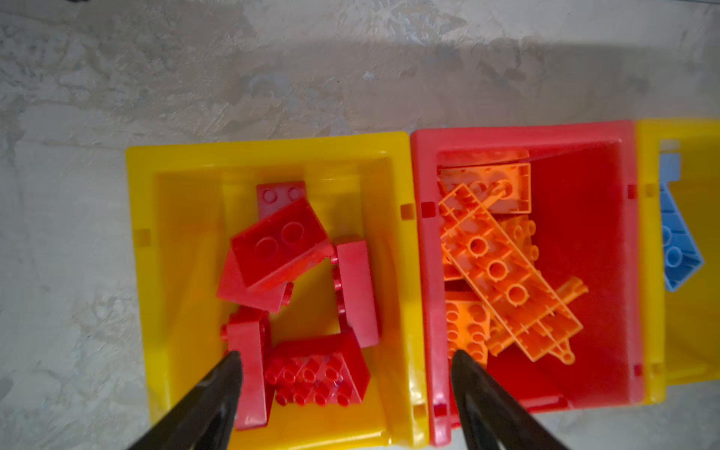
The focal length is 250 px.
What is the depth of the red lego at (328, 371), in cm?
15.8
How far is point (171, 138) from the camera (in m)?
0.17
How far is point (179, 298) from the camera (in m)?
0.12
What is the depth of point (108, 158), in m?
0.17
